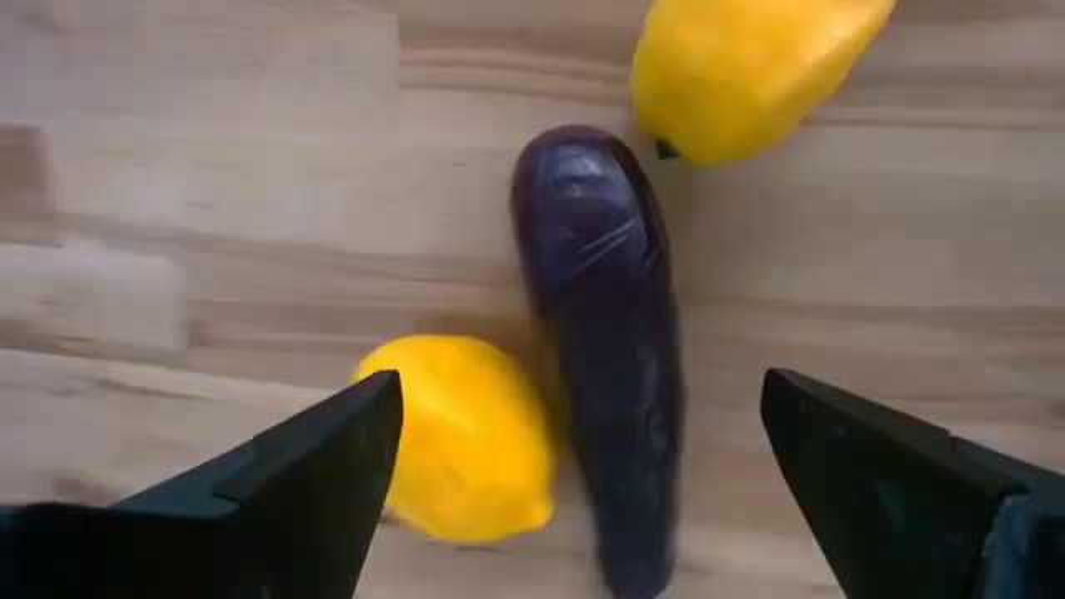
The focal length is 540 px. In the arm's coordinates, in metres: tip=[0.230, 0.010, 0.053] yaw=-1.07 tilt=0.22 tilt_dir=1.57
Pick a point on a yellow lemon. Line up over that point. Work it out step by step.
Yellow lemon: at (475, 460)
Spot straight below the gripper: (608, 339)
Error right in the picture ≈ -0.034 m
Error up in the picture ≈ -0.034 m
Picture right, in the arm's axes = (cos(yaw), sin(yaw)) = (cos(-1.07), sin(-1.07)) = (0.480, -0.877)
Picture up, in the arm's axes = (-sin(yaw), cos(yaw)) = (0.877, 0.480)
Move = error right × picture right + error up × picture up = -0.034 × (0.480, -0.877) + (-0.034) × (0.877, 0.480) = (-0.046, 0.013) m
Target = tip + move = (0.230, 0.010) + (-0.046, 0.013) = (0.184, 0.023) m
Length of the move = √((-0.046)² + 0.013²) = 0.048 m
Lined up before the move (within 0.02 m)? 0.048 ≥ 0.02, so no
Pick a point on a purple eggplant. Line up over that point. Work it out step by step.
Purple eggplant: at (589, 233)
Spot straight below the gripper: (608, 339)
Error right in the picture ≈ -0.005 m
Error up in the picture ≈ 0.028 m
Picture right, in the arm's axes = (cos(yaw), sin(yaw)) = (cos(-1.07), sin(-1.07)) = (0.480, -0.877)
Picture up, in the arm's axes = (-sin(yaw), cos(yaw)) = (0.877, 0.480)
Move = error right × picture right + error up × picture up = -0.005 × (0.480, -0.877) + 0.028 × (0.877, 0.480) = (0.022, 0.018) m
Target = tip + move = (0.230, 0.010) + (0.022, 0.018) = (0.252, 0.028) m
Length of the move = √(0.022² + 0.018²) = 0.028 m
Lined up before the move (within 0.02 m)? 0.028 ≥ 0.02, so no
